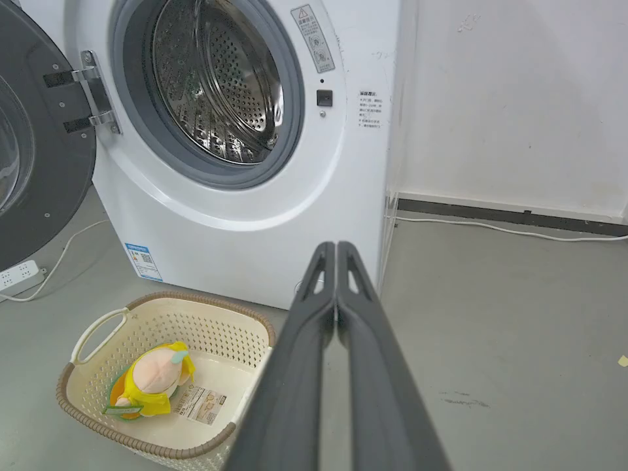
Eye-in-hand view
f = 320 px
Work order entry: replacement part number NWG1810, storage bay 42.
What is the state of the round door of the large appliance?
Open
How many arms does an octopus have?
Eight
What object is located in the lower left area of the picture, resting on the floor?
A cream basket with a brown rim
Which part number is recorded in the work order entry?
NWG1810
Tell me the distance from the viewpoint to the floor at (532, 314). Give it in centimetres.
70.1
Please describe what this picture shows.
The picture shows a white front-loading washing machine on a grey floor, with a cream basket holding a colourful soft toy in front of it and a dark gripper in the foreground.
Depth-wise, which is further back, the point at (86, 120) or the point at (405, 21)?
point at (86, 120)
